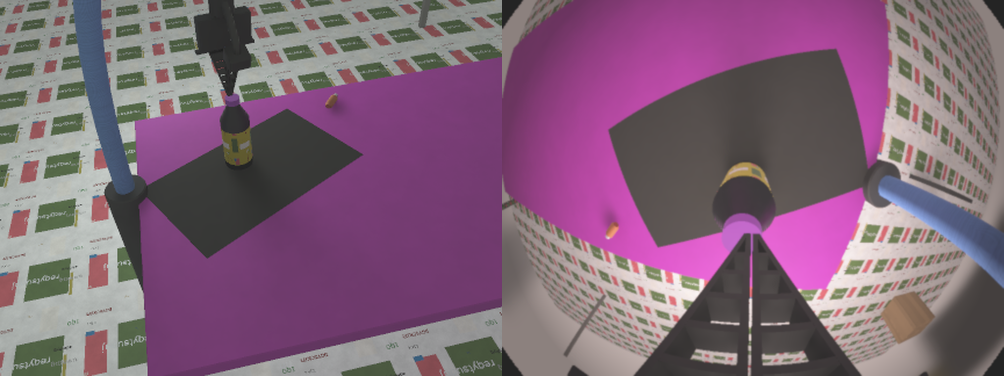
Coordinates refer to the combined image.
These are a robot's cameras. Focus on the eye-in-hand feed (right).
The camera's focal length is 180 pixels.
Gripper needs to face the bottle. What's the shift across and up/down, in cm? 0.7 centimeters to the left, then 1.2 centimeters up
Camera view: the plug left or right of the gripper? left
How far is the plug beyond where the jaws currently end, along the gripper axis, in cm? 16.0 centimeters
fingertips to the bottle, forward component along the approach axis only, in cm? 4.0 centimeters
